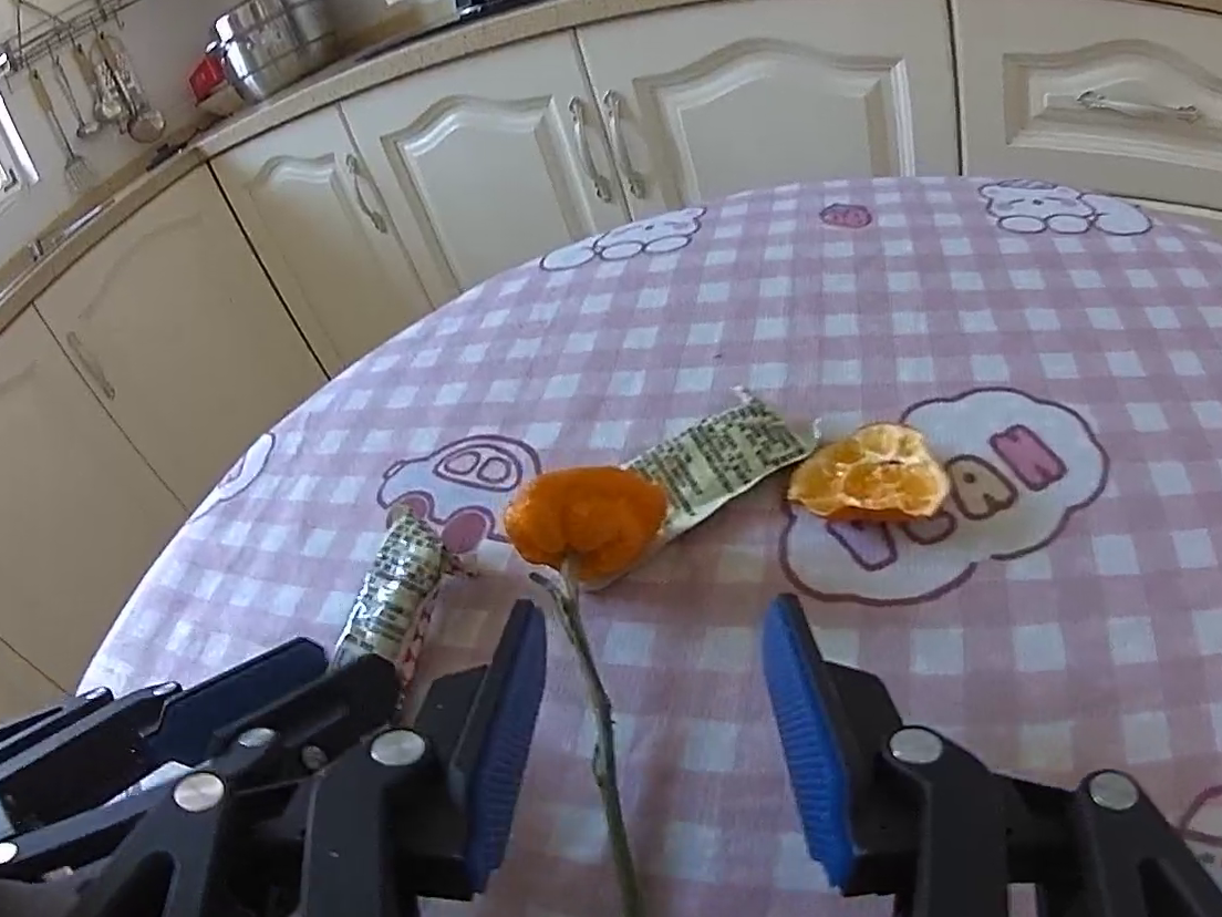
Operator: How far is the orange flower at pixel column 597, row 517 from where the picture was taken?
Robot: Depth: 15 cm.
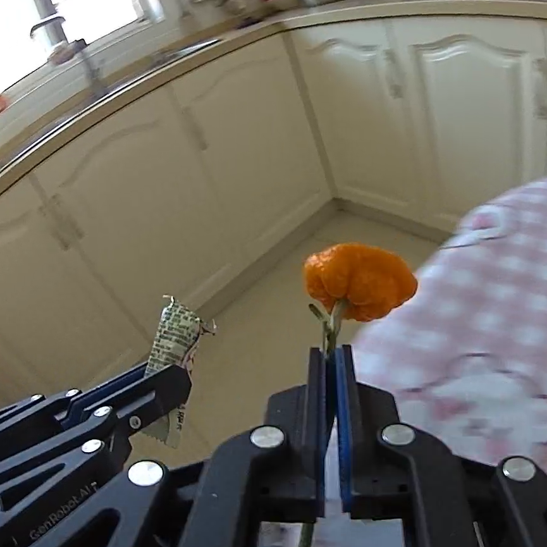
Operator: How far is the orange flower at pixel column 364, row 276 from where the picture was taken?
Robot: Depth: 12 cm.
